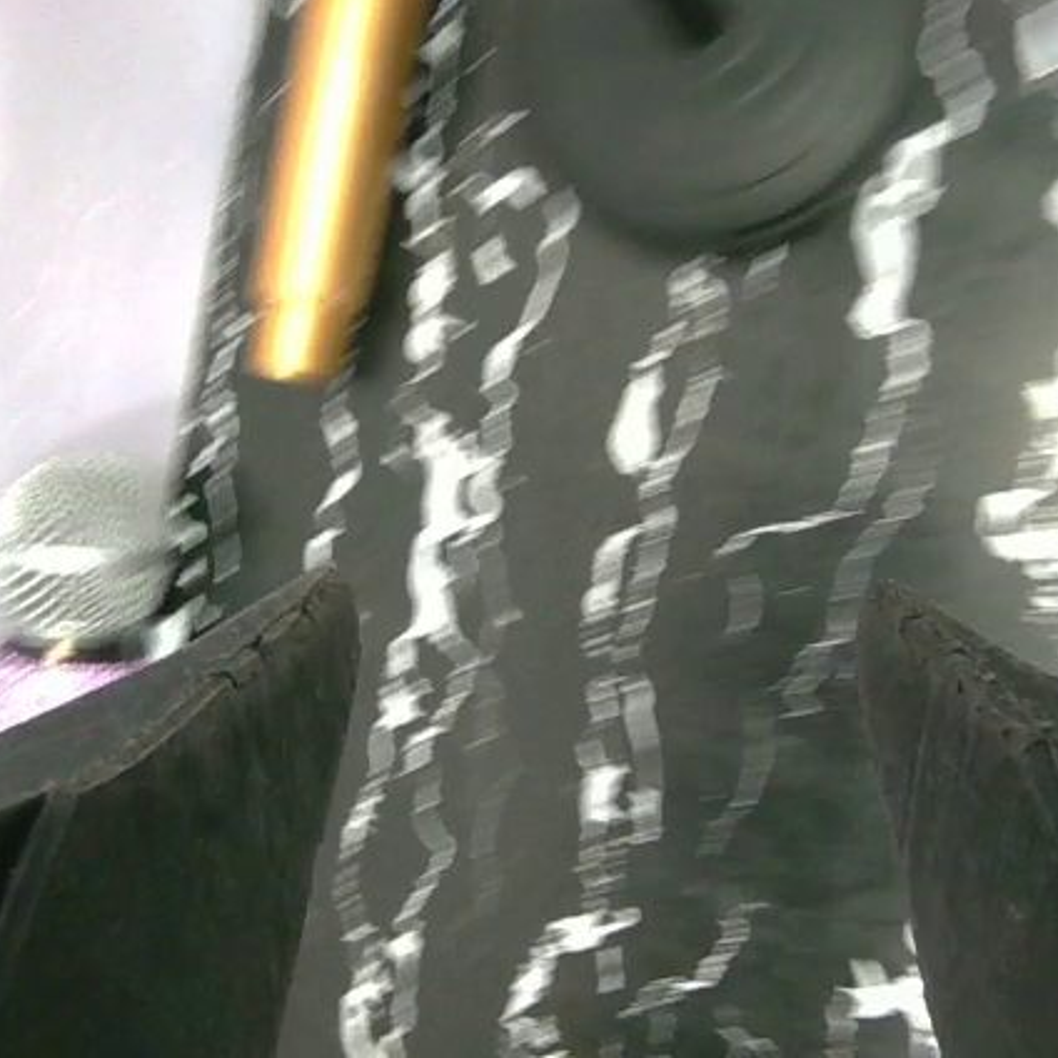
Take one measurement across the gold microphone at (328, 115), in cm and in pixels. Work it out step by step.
Real size ≈ 3.2 cm
Endpoints: (285, 107), (403, 129)
Size in pixels = √((403 - 285)² + (129 - 107)²) = 120 px
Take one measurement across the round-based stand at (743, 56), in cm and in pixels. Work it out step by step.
Real size ≈ 10.5 cm
Endpoints: (512, 56), (914, 56)
Size in pixels = 914 - 512 = 402 px
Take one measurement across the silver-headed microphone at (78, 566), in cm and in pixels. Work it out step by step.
Real size ≈ 5.7 cm
Endpoints: (65, 458), (88, 646)
Size in pixels = √((88 - 65)² + (646 - 458)²) = 189 px
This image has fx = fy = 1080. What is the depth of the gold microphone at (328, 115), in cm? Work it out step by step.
Depth = focal length · real size / size in pixels = 1080 · 3.2 / 120 = 28.8 cm
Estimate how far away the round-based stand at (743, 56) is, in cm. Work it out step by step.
Depth = focal length · real size / size in pixels = 1080 · 10.5 / 402 = 28.2 cm
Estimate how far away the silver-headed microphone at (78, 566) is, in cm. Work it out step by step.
Depth = focal length · real size / size in pixels = 1080 · 5.7 / 189 = 32.6 cm
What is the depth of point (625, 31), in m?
0.278
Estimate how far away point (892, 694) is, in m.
0.130
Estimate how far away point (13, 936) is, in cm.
6.6
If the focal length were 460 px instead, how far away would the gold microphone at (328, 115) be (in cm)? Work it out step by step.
Depth = focal length · real size / size in pixels = 460 · 3.2 / 120 = 12.3 cm
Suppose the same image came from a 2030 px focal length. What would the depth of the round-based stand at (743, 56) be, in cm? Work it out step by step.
Depth = focal length · real size / size in pixels = 2030 · 10.5 / 402 = 53.0 cm
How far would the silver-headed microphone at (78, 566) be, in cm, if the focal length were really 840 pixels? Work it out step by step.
Depth = focal length · real size / size in pixels = 840 · 5.7 / 189 = 25.3 cm
